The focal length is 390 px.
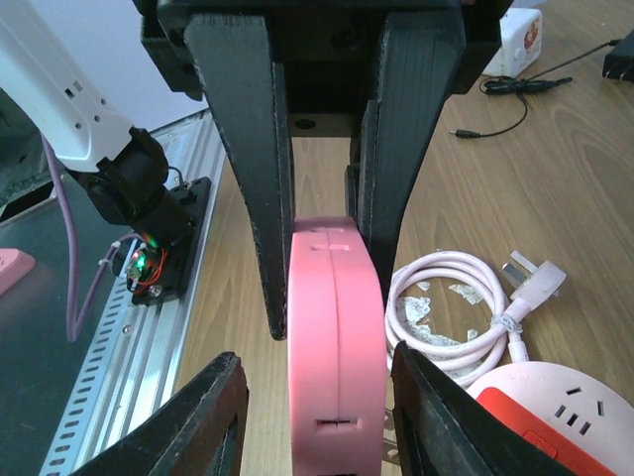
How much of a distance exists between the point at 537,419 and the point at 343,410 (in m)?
0.14

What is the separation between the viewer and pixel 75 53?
2.035ft

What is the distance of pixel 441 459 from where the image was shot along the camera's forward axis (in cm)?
6.4

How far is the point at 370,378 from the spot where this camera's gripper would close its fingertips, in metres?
0.03

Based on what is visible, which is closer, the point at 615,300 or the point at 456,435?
the point at 456,435

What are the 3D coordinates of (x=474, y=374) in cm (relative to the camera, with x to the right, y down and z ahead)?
(10.6, 9.2, 26.3)

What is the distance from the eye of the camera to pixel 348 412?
6.5 centimetres

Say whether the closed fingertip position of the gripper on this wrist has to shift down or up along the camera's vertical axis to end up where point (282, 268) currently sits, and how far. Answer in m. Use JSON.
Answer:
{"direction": "up", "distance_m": 0.026}

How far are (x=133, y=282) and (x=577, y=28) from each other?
1.998 feet

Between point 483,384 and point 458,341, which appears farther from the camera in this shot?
point 458,341

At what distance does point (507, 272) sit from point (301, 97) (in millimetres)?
207

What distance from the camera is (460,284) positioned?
314 millimetres

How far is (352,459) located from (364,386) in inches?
0.60

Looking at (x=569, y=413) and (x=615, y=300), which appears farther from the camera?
(x=615, y=300)

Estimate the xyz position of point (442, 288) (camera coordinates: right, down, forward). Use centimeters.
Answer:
(10.1, 4.0, 31.8)

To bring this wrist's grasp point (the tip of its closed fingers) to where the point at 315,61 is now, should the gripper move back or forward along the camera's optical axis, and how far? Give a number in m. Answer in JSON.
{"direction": "forward", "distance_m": 0.018}

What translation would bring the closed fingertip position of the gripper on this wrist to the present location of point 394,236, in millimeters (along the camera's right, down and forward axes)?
(18, -34, 0)

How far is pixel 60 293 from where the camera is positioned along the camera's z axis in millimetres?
519

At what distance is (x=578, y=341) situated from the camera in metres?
0.26

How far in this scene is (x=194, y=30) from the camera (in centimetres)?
8.6

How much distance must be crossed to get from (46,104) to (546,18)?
1.908 ft

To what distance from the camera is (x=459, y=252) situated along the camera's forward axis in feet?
1.03

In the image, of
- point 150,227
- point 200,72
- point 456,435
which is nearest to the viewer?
point 456,435

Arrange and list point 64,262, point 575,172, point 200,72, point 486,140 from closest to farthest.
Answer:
point 200,72 → point 575,172 → point 486,140 → point 64,262

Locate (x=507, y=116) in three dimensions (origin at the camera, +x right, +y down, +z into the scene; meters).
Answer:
(0.203, -0.132, 0.413)

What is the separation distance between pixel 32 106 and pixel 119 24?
0.35 meters

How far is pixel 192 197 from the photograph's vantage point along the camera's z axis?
0.53m
